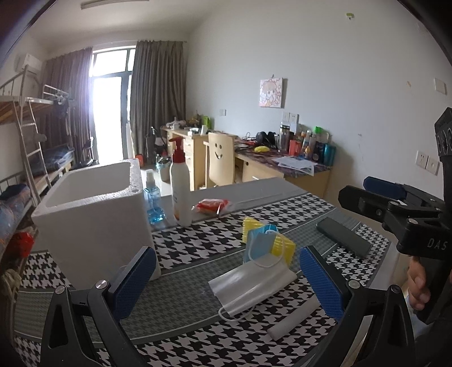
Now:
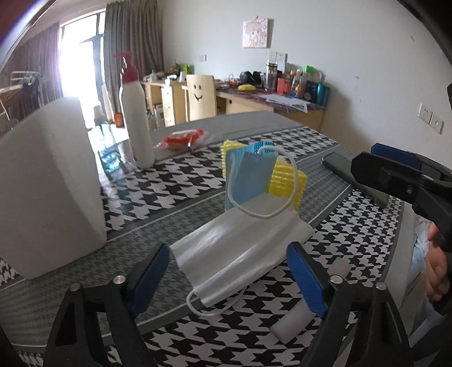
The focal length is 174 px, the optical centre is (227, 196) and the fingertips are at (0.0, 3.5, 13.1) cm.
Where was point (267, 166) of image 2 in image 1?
[271, 239]
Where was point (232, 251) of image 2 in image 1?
[247, 286]
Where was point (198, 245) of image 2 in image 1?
[226, 282]
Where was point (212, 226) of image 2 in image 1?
[235, 272]
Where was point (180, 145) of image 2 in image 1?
[210, 211]
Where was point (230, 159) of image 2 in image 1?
[250, 235]
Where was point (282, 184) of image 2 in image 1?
[279, 248]
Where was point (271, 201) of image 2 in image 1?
[272, 258]
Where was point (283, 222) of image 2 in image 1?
[277, 271]
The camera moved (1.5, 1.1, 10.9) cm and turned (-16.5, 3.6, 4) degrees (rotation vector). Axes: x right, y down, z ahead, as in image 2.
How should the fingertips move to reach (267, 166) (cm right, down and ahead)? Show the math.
In image 1: (271, 239)
Lens distortion: too large to triangulate
Estimated depth ≈ 13.7 cm
Right of the camera ≈ 3.3 cm
Down from the camera ≈ -2.4 cm
Offset = (right, down, depth) − fingertips = (3.3, -2.4, 13.7) − (0.0, 3.5, 13.1) = (3.3, -5.9, 0.6) cm
Would the fingertips close on that exact spot? no
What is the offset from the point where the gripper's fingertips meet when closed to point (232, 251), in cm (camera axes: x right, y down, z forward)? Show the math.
In image 1: (247, 286)
Lens distortion: too large to triangulate
Estimated depth ≈ 12.9 cm
Right of the camera = (x − centre x) × depth ÷ focal length = (232 − 227) × 12.9 ÷ 174 = 0.4 cm
Down from the camera = (y − centre y) × depth ÷ focal length = (251 − 196) × 12.9 ÷ 174 = 4.1 cm
Offset = (right, down, depth) − fingertips = (0.4, 4.1, 12.9) − (0.0, 3.5, 13.1) = (0.4, 0.6, -0.2) cm
Would the fingertips close on that exact spot? yes
